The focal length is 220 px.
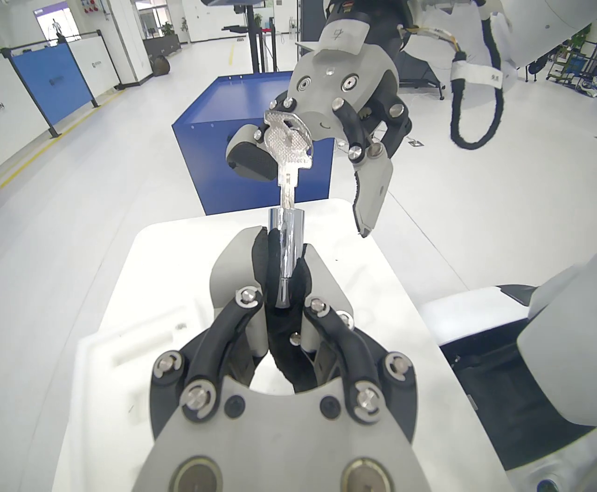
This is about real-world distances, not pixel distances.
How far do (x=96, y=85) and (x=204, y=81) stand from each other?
2048 millimetres

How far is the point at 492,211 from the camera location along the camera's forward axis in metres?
1.498

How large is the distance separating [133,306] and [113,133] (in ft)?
11.717

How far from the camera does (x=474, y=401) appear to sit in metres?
0.553

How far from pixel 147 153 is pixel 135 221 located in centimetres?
120.1

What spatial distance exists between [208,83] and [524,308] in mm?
5618

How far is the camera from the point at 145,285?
1.558ft

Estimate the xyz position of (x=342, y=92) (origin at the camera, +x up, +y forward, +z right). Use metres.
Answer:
(0.102, 0.140, 0.036)

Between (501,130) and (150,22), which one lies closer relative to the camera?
(501,130)

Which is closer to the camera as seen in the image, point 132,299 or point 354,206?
point 354,206

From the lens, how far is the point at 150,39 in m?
4.883

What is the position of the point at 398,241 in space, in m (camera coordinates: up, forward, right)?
(0.055, 1.350, 0.686)

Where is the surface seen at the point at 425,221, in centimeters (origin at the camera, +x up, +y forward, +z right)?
(19.0, 145.6, 92.9)

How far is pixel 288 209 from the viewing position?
0.113m

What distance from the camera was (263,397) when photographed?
60mm

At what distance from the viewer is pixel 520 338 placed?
0.331 meters

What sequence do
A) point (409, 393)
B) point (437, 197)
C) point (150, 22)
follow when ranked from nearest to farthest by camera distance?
point (409, 393), point (437, 197), point (150, 22)

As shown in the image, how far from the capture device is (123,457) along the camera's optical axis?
25.5 centimetres

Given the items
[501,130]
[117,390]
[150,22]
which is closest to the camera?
[117,390]

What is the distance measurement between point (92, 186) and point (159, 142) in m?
0.930

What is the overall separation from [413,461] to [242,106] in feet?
2.455

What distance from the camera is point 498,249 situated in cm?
127.0

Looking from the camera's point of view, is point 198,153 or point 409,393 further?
point 198,153
